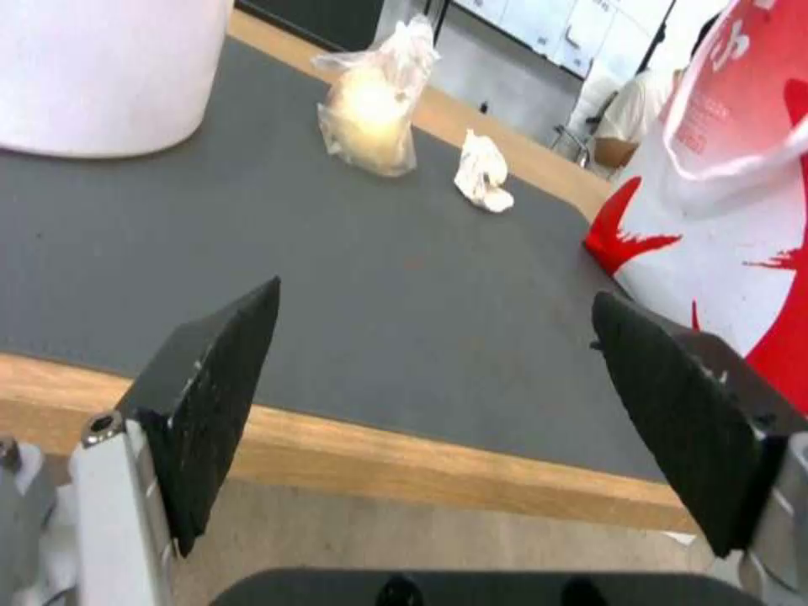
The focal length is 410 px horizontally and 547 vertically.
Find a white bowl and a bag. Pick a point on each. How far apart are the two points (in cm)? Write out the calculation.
White bowl: at (108, 78), depth: about 19.6 cm
Bag: at (366, 112), depth: about 34.1 cm
Gap in the image plane: about 11.9 cm
Depth gap = 34.1 - 19.6 = 14.5 cm
Total distance = sqrt(gap in the image plane^2 + depth gap^2) = sqrt(11.9^2 + 14.5^2) = 18.8 cm
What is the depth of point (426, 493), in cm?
19.9
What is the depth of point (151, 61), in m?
0.208
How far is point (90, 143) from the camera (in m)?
0.209
